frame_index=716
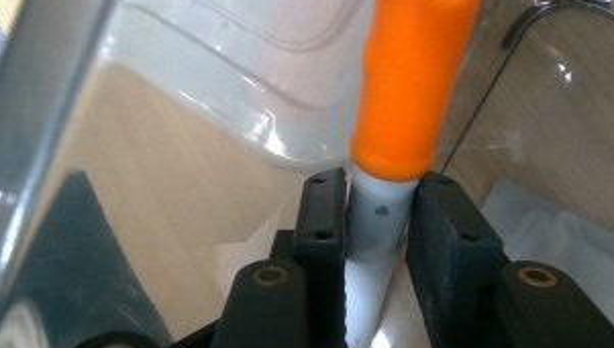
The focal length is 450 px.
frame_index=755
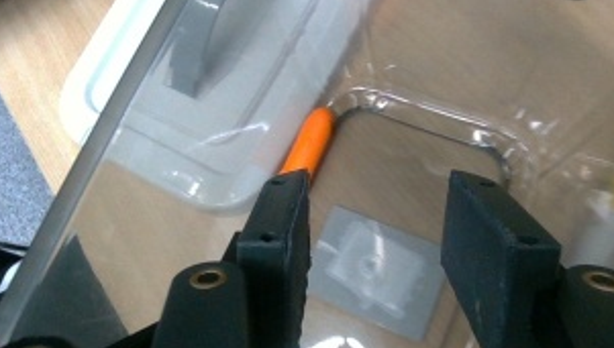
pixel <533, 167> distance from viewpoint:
23 centimeters
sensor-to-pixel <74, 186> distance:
14 centimeters
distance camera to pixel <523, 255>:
7 centimeters
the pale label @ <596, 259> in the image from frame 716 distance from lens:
14 centimeters
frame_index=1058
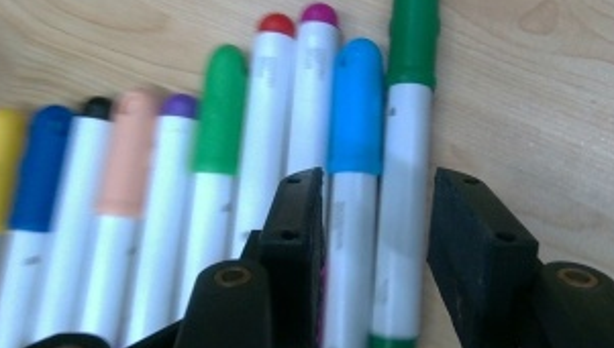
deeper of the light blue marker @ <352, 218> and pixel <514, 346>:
the light blue marker @ <352, 218>
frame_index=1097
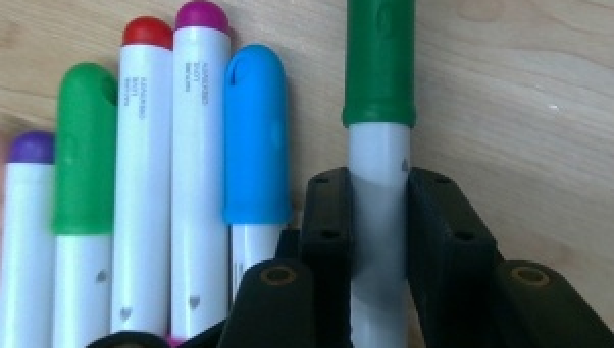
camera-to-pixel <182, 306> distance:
11 centimeters
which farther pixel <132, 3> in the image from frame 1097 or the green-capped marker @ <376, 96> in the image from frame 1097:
pixel <132, 3> in the image from frame 1097
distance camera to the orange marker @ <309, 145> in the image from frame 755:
25 centimeters
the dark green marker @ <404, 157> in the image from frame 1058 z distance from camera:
14 centimeters
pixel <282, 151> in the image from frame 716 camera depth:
16 centimeters
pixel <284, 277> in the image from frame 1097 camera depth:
7 centimeters
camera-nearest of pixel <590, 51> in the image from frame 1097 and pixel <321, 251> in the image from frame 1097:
pixel <321, 251> in the image from frame 1097
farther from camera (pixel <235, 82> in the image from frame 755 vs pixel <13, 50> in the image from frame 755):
pixel <13, 50> in the image from frame 755
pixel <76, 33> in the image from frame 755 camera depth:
34 centimeters
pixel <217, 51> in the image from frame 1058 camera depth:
16 centimeters
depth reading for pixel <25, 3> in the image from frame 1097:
15 centimeters
